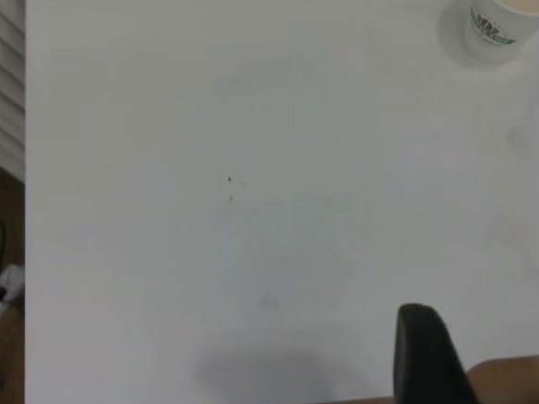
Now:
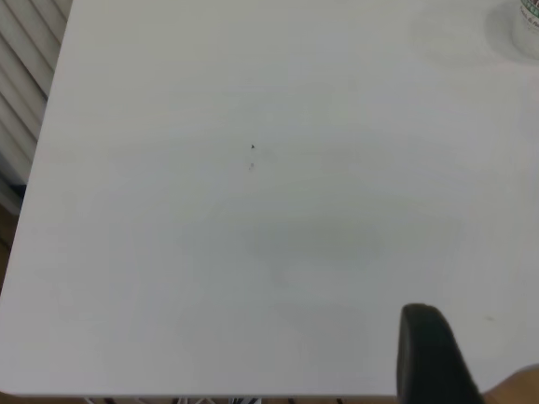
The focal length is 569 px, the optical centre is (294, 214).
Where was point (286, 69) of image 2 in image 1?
[251, 90]
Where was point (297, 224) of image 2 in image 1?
[278, 251]
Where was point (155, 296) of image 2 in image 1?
[162, 330]
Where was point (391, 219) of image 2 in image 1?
[361, 240]
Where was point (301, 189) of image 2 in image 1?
[279, 217]
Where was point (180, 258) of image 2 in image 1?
[178, 293]
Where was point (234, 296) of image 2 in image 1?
[231, 324]
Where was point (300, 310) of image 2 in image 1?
[289, 331]
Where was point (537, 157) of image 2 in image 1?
[487, 167]
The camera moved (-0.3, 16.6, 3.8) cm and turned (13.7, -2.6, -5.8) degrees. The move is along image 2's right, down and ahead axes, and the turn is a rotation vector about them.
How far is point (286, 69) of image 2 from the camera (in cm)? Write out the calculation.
In image 1: (251, 90)
Lens distortion: small
With the camera's turn undone = (251, 90) rotated by (-13.7, 2.6, 5.8) degrees = (283, 226)
Shift in y = 226 − 69 = 157 px
Pixels from centre = 226 − 214 = 12 px
Depth = (focal length × move down − pixels from centre × move ahead) ÷ shift = (569 × 16.6 − 12 × 3.8) ÷ 157 = (9445.4 − 45.6) ÷ 157 = 9399.8 ÷ 157 = 59.9 cm
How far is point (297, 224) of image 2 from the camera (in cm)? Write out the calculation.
In image 1: (278, 251)
Lens distortion: small
With the camera's turn undone = (278, 251) rotated by (-13.7, 2.6, 5.8) degrees = (293, 392)
Shift in y = 392 − 224 = 168 px
Pixels from centre = 392 − 214 = 178 px
Depth = (focal length × move down − pixels from centre × move ahead) ÷ shift = (569 × 16.6 − 178 × 3.8) ÷ 168 = (9445.4 − 676.4) ÷ 168 = 8769 ÷ 168 = 52.2 cm
